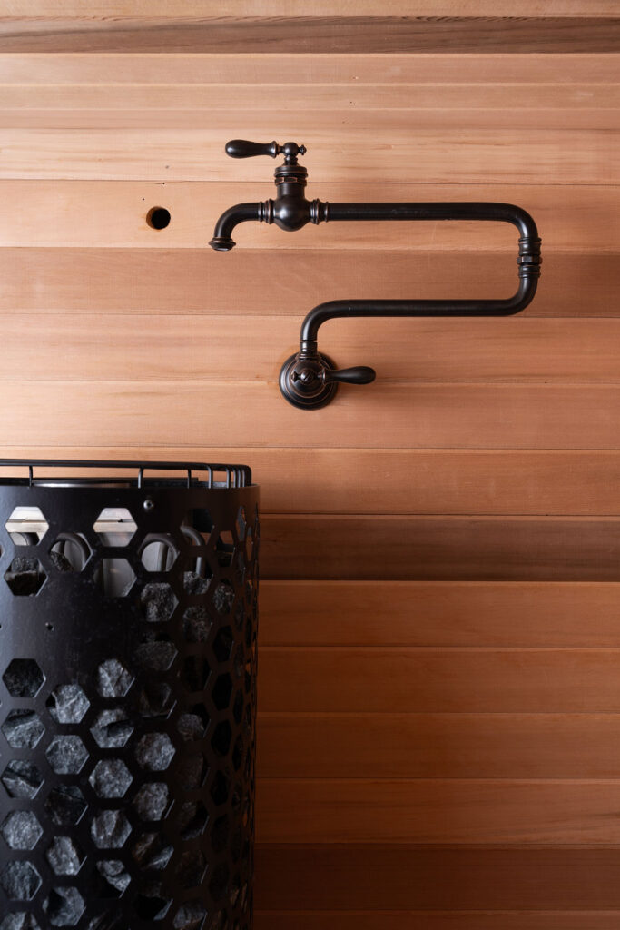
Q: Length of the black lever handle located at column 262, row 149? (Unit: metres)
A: 0.09
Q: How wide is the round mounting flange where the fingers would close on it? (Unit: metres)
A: 0.07
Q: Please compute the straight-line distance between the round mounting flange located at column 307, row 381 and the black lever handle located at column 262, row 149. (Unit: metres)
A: 0.26
